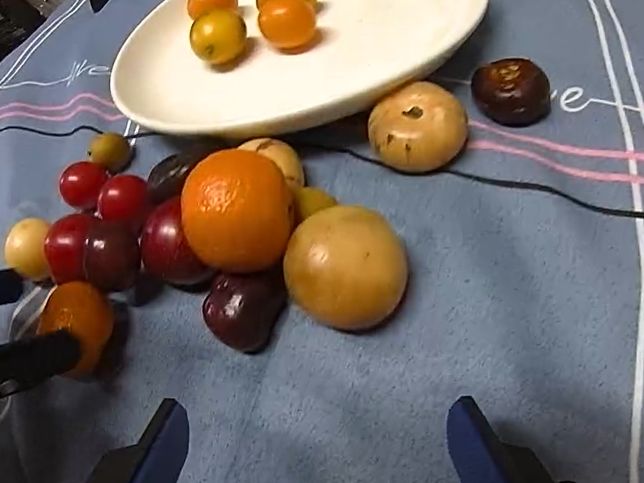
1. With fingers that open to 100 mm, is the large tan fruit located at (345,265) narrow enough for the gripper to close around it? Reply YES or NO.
YES
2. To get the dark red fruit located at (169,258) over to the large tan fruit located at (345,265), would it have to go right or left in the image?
right
